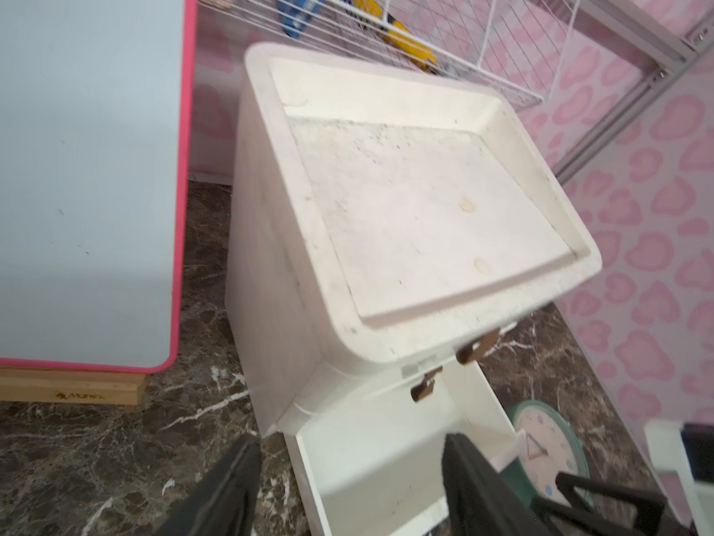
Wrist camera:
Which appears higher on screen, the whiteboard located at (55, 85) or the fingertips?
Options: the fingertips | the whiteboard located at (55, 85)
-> the whiteboard located at (55, 85)
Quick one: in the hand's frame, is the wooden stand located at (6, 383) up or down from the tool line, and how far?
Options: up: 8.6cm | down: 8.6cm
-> down: 8.6cm
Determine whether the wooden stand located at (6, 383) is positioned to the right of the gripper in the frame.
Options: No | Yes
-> No
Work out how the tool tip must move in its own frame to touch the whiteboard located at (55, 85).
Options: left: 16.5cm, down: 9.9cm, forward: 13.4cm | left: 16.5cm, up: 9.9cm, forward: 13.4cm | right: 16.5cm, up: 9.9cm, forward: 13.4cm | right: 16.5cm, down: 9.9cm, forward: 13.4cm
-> left: 16.5cm, up: 9.9cm, forward: 13.4cm
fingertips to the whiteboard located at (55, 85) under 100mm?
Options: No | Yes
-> No
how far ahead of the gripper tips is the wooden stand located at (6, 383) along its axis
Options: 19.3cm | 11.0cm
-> 11.0cm
